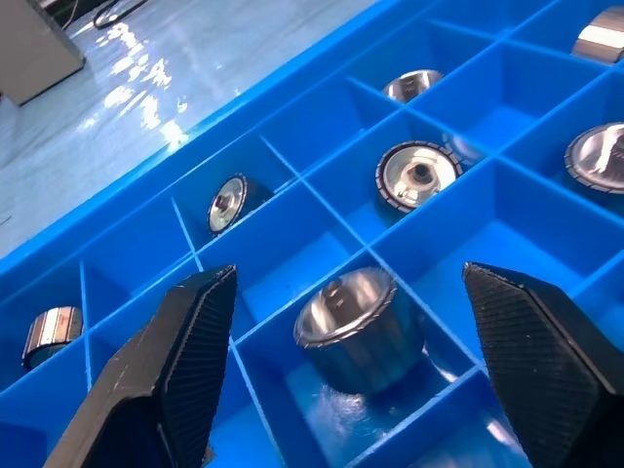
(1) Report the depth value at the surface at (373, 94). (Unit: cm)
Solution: 18.2 centimetres
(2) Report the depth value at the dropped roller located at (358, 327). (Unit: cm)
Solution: 11.6 centimetres
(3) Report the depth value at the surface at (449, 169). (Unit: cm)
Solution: 15.9 centimetres
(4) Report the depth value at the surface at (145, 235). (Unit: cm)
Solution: 19.0 centimetres
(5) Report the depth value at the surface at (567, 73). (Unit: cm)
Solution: 15.5 centimetres
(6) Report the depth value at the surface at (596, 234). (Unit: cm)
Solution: 12.0 centimetres
